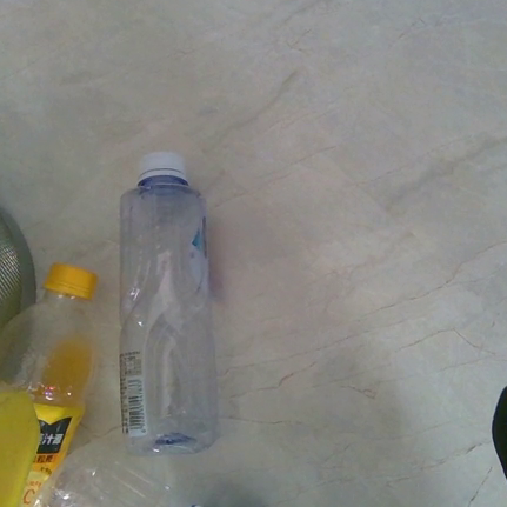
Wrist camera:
Question: Which horizontal side of the yellow-orange cap located at (71, 280) does the robot's hand occupy in the photo? Return JSON.
Answer: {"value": "right"}

Question: In the photo, does the orange-juice bottle sit to the right or to the left of the fingertips? Return JSON.
Answer: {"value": "left"}

Question: do the fingertips undershoot the yellow-orange cap located at (71, 280) when the gripper goes 30 cm forward? Return JSON.
Answer: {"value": false}

